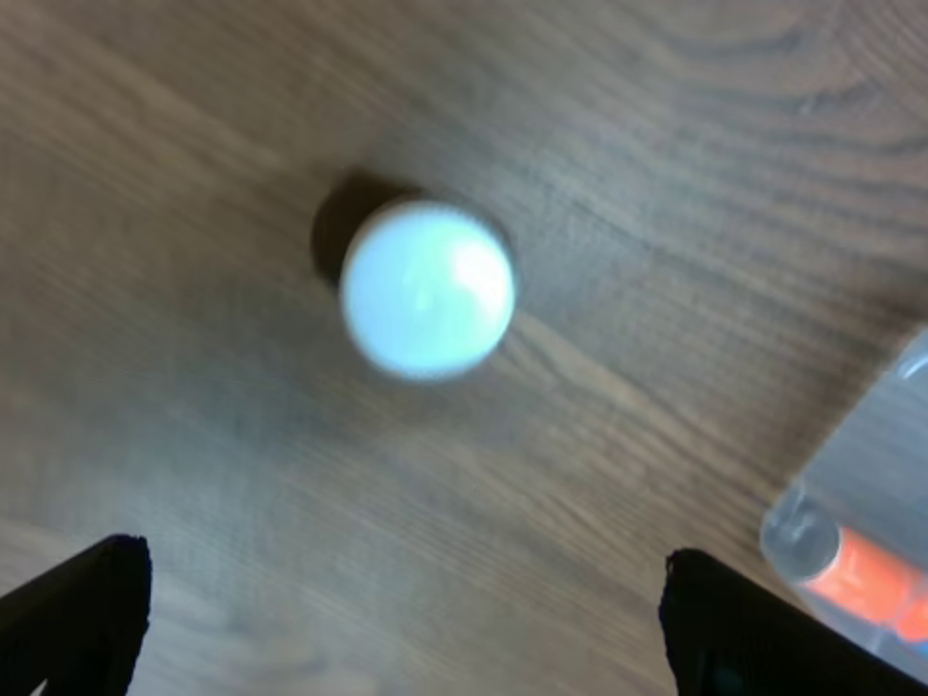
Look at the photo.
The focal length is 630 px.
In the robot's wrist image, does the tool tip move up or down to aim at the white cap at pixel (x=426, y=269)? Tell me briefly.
In the picture, up.
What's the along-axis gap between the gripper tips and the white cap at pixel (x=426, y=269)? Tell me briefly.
Roughly 20 millimeters.
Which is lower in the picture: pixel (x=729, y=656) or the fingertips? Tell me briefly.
Pixel (x=729, y=656) is lower in the picture.
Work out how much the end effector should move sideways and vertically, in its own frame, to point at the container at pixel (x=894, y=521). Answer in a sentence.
Go 192 millimeters right and 94 millimeters down.
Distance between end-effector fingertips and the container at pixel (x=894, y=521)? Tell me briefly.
Close to 244 millimeters.
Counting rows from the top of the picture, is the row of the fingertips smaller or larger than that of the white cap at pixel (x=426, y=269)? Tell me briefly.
The row number is larger for the fingertips.
